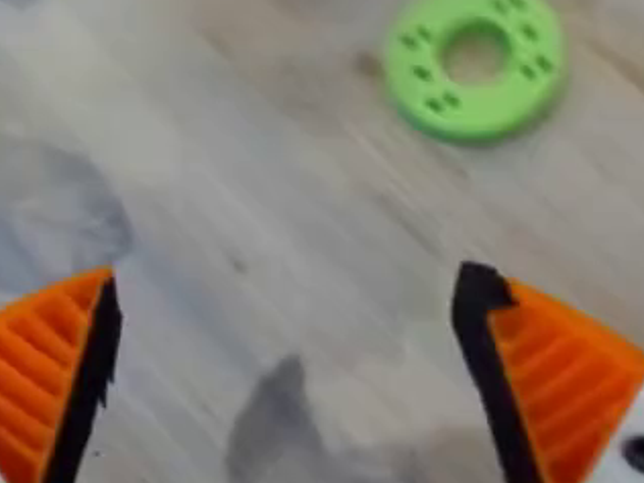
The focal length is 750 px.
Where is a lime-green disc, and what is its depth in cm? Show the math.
Position in the image: (463, 113)
Edges: (386, 58), (565, 58)
Size in the image = 565 - 386 = 179 px
Physical size ~ 8.9 cm
Depth = focal length * physical size / size in the image = 750 * 8.9 / 179 = 37.3 cm
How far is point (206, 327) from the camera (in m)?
0.396
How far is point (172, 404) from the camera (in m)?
0.392
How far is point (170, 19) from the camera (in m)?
0.433
